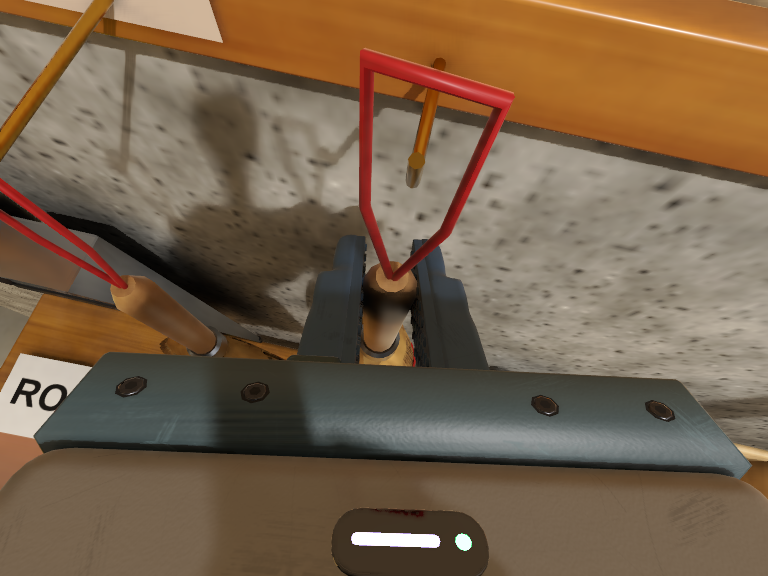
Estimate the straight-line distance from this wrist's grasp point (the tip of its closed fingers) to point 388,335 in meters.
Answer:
0.031

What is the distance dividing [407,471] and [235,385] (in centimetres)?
3.3

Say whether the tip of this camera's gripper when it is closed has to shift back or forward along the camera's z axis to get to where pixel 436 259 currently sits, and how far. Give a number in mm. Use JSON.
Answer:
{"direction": "back", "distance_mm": 20}

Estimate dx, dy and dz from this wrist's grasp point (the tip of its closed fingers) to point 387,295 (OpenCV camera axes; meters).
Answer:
(0.000, 0.014, -0.041)

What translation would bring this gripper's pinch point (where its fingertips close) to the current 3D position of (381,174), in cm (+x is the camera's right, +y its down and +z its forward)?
(-0.3, -4.9, 5.6)

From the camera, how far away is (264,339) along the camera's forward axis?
70.4 cm

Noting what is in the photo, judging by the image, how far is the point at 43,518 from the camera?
50mm

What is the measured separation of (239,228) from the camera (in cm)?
31.9

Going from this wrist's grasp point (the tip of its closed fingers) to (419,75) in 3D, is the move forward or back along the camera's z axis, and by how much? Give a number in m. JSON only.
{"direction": "back", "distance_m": 0.113}

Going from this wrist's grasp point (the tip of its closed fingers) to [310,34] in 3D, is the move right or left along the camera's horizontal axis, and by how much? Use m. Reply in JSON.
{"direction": "left", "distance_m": 0.025}

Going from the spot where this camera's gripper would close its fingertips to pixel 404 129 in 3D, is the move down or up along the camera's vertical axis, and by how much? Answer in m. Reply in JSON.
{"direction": "up", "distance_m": 0.060}

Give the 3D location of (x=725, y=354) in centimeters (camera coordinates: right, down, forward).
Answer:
(28.3, 5.5, 34.1)

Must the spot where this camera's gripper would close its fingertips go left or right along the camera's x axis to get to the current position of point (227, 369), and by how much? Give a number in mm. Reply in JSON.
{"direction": "left", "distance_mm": 30}

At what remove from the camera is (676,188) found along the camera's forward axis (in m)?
0.183

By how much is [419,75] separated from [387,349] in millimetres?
171

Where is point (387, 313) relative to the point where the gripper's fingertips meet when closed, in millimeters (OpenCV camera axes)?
(0, 19, -33)

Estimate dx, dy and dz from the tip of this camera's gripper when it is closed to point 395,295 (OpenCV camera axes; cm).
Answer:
(0.2, 1.4, -4.1)

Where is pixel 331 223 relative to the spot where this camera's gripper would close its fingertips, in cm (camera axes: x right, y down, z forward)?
(-3.7, -3.3, 11.7)

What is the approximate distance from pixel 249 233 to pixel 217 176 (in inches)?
2.84

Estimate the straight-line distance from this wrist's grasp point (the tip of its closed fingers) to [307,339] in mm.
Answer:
69
